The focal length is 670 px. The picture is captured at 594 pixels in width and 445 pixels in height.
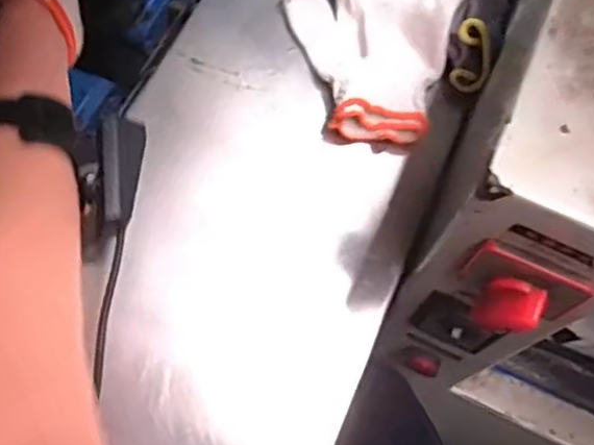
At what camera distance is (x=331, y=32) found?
1.696 feet

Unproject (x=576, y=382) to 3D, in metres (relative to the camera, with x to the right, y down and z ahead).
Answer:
(0.245, 0.139, 0.615)

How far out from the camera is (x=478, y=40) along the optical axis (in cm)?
49.7

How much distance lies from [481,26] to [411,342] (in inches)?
10.15

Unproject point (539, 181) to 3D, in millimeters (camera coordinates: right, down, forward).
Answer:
(113, -19, 318)

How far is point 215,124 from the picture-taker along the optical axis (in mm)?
497

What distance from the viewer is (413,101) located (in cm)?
48.4

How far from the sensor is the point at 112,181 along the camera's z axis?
15.08 inches

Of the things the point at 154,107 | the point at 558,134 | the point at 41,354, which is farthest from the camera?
the point at 154,107

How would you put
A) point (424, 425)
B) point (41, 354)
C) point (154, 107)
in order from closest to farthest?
point (41, 354)
point (154, 107)
point (424, 425)

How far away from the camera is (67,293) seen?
0.333 meters

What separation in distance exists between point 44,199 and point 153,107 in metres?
0.170

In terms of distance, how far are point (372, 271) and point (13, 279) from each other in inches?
9.52

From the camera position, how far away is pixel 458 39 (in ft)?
1.663

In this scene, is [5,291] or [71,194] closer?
[5,291]

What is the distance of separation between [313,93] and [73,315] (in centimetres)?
25.4

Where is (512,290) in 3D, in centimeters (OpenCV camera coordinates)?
(11.5, 3.6, 37.1)

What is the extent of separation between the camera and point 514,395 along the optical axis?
0.655 metres

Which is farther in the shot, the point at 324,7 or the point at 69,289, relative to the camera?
the point at 324,7

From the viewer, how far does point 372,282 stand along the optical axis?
46.4 cm

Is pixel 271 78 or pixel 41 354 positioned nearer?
pixel 41 354

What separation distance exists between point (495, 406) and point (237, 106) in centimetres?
38.0

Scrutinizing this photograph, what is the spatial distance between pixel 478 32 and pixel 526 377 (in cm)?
32.8
